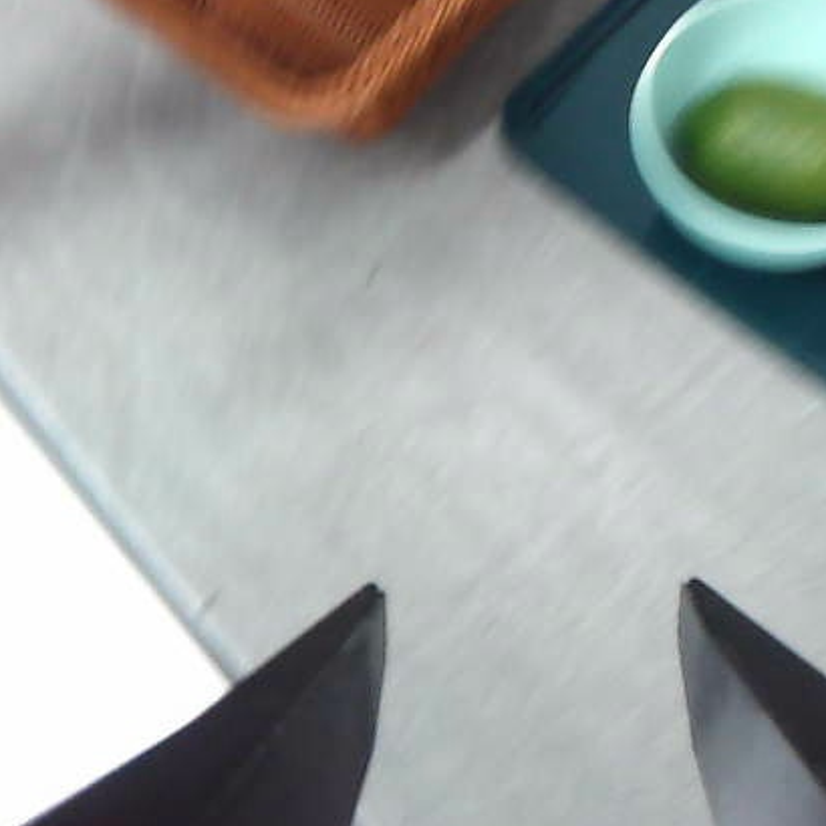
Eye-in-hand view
* **the dull dark-green avocado at pixel column 788, row 150 left/right of gripper:** right
* **gripper translation to the bowl at pixel column 804, row 39 (millimeters; positive means right and down and forward):** [112, -72, 295]
* **Gripper-view vertical move to the dull dark-green avocado at pixel column 788, row 150:** up
* **tool tip to the dull dark-green avocado at pixel column 788, row 150 along axis (millimeters):** 250
